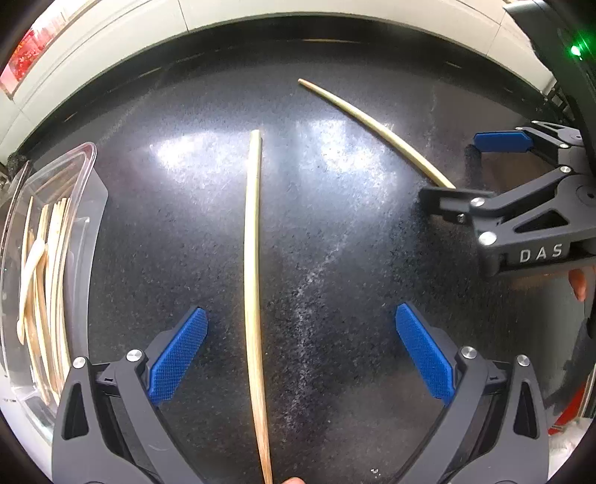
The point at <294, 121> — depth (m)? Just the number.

0.166

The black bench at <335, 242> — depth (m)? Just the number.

0.135

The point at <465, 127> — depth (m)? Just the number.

0.170

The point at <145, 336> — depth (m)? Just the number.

0.117

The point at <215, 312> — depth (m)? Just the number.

0.123

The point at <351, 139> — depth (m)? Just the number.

0.159

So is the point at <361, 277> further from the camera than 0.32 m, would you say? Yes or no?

no

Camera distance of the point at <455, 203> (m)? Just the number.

0.109

